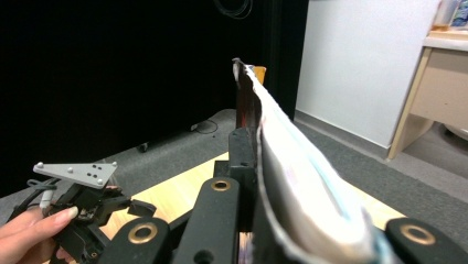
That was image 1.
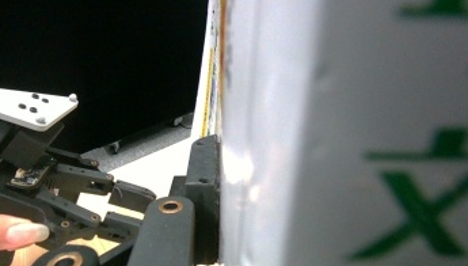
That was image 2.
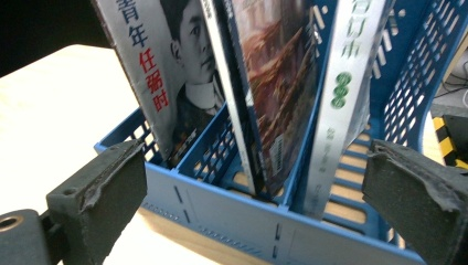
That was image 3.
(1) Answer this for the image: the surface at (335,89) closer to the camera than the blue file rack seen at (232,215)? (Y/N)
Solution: Y.
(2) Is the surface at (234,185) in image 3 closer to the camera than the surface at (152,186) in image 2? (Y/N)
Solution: Y.
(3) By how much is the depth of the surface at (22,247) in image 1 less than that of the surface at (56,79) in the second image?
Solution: 2.8 feet.
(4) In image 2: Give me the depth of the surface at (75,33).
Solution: 3.6 feet.
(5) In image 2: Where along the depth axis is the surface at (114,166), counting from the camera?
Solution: 4.7 feet.
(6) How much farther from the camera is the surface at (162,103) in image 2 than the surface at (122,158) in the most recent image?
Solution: 4.7 feet.
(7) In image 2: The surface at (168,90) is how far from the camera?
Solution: 4.9 feet.
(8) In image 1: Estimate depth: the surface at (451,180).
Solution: 4.2 feet.
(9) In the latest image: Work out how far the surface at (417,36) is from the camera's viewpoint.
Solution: 0.8 feet.
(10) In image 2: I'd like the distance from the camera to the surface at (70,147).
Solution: 4.2 feet.
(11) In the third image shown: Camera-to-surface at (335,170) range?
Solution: 0.5 feet.
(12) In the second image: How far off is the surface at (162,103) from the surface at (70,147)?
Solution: 1.6 feet.
